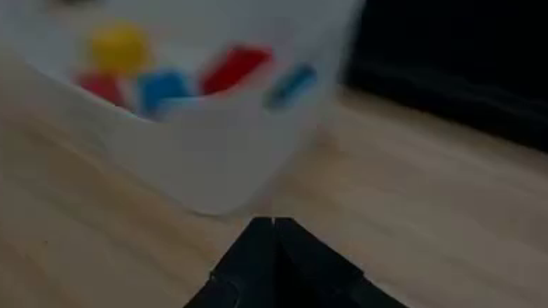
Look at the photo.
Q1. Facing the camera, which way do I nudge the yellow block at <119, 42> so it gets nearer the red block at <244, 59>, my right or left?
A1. Left

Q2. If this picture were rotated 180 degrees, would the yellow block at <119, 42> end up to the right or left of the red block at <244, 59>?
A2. Right

